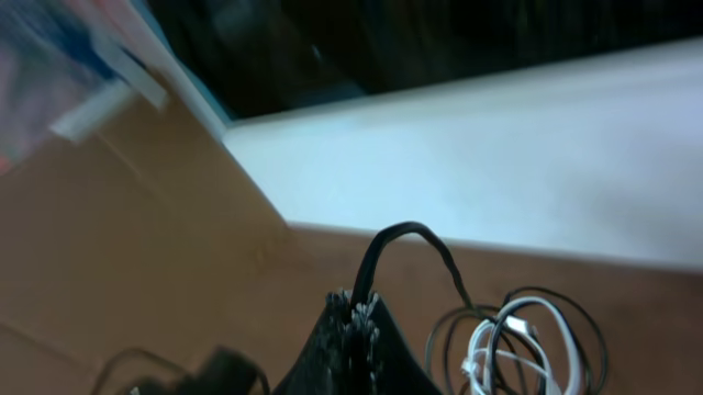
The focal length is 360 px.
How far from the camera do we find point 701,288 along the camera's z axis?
55.5 cm

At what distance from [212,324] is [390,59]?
0.88 metres

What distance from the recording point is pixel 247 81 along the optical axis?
2.863 ft

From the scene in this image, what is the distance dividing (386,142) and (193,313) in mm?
733

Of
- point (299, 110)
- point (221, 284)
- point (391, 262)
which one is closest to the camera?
point (299, 110)

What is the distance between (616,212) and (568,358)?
0.819 ft

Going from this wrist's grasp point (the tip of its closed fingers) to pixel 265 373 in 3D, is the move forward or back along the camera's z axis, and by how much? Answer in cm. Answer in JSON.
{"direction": "back", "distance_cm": 3.3}

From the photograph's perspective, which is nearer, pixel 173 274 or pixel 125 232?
pixel 125 232

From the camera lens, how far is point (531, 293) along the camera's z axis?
2.217 ft

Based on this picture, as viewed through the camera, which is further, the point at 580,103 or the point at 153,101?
the point at 153,101

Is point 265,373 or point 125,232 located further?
point 125,232

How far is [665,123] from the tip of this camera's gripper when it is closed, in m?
0.55

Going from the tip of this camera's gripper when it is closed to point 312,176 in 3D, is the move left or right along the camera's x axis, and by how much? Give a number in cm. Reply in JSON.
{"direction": "left", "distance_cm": 9.4}

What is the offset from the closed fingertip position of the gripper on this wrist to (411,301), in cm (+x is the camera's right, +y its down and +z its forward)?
(14.1, 20.0, 69.9)

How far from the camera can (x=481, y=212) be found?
730 mm

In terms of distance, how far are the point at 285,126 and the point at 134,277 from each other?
53.1 cm

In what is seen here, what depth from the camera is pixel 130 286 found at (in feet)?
2.87

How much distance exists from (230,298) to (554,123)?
97.1 centimetres

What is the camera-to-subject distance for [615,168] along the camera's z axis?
1.705ft

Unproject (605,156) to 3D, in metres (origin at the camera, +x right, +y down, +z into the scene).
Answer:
(0.375, -0.058, 0.514)

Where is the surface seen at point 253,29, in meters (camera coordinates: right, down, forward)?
(-0.199, -0.349, 0.740)

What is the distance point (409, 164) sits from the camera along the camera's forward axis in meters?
0.73

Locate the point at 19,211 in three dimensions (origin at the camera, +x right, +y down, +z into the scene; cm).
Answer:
(-66.8, 3.1, 71.6)

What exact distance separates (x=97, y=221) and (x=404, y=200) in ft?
2.34

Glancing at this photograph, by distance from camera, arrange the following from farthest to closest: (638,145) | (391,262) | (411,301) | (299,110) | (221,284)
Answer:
(221,284) → (391,262) → (299,110) → (411,301) → (638,145)

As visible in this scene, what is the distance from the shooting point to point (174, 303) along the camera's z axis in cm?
95.8

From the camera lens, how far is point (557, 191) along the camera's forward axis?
0.60 m
